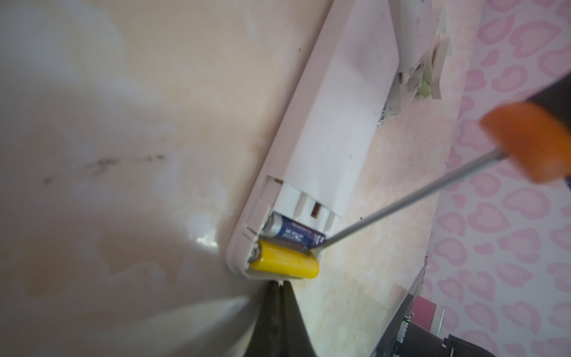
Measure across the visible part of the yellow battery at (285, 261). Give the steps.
Actual size ≈ 1.0 cm
Edge pixels: (282, 274), (289, 249)
Size in pixels = sqrt((289 - 282)^2 + (274 - 249)^2) = 26 px
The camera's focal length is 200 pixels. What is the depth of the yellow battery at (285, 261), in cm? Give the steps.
Depth = focal length * actual size / size in pixels = 200 * 1.0 / 26 = 7.7 cm
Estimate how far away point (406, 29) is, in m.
0.117
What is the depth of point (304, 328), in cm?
6.6
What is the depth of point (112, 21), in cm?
4.2
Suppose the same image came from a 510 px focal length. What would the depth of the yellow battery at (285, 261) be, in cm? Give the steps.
Depth = focal length * actual size / size in pixels = 510 * 1.0 / 26 = 19.6 cm
